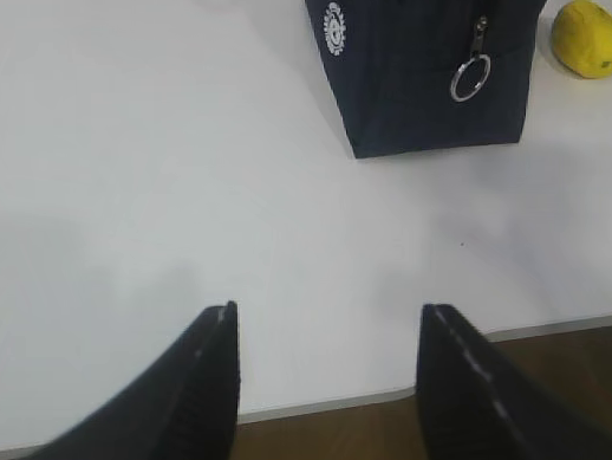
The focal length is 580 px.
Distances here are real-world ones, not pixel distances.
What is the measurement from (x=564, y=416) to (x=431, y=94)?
281 mm

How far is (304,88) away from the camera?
0.407 meters

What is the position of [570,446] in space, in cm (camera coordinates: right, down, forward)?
(3.4, 2.8, 7.7)

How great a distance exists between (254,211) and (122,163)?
3.55 inches

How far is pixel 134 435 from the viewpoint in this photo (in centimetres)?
8.0

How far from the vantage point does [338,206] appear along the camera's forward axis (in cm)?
35.9

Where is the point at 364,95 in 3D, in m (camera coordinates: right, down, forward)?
(0.036, -0.082, 0.348)

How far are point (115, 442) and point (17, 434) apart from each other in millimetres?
244

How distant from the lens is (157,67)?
1.342 ft

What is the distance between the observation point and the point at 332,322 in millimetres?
321

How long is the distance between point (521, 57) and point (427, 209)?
10.7cm

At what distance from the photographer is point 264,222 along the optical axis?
13.79 inches

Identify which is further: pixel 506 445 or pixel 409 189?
pixel 409 189

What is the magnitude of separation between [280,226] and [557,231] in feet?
0.558

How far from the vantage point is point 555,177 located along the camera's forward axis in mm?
378

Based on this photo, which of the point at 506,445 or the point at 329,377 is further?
the point at 329,377

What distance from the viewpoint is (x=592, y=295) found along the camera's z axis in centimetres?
33.6

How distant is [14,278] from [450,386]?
0.924 feet

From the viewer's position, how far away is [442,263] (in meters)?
0.343

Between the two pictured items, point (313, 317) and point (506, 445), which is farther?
point (313, 317)

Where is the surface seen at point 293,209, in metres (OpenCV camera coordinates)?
(-0.008, -0.012, 0.356)

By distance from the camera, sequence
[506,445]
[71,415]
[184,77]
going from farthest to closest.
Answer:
[184,77] → [71,415] → [506,445]

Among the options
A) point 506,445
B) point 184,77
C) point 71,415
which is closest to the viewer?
point 506,445
